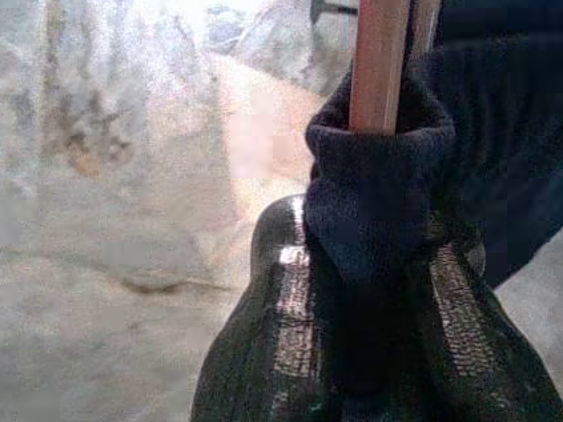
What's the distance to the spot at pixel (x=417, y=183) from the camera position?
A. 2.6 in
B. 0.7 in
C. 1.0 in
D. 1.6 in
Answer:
A. 2.6 in
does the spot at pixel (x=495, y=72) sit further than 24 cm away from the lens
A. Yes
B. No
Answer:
B. No
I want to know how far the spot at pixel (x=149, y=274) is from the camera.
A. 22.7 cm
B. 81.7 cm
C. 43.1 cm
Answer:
B. 81.7 cm
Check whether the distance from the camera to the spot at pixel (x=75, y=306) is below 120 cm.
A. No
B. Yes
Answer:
B. Yes
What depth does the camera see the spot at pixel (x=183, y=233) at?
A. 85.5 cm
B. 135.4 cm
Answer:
A. 85.5 cm
